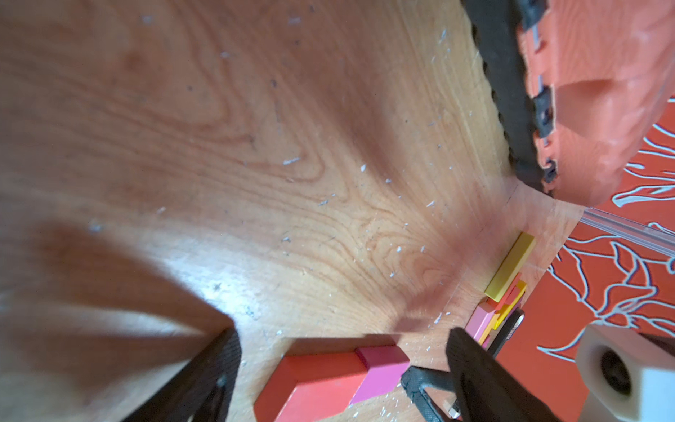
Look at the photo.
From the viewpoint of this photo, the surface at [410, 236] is 145mm away.
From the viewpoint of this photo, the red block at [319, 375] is 125mm away.
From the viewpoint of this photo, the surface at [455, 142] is 132mm away.
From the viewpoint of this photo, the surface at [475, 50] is 110mm away.
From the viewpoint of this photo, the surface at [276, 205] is 83mm away.
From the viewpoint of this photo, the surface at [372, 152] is 99mm away.
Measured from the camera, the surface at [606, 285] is 598mm away.
